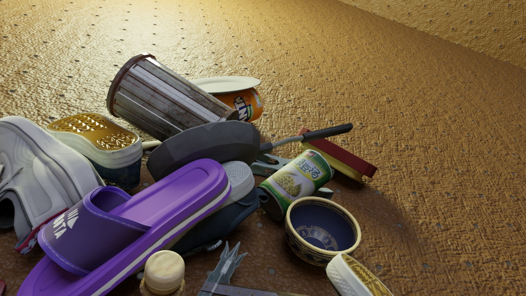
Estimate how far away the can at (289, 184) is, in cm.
62.9
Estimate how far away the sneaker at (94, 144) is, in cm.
61.2
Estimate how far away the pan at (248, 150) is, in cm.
61.1
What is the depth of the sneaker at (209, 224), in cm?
51.3
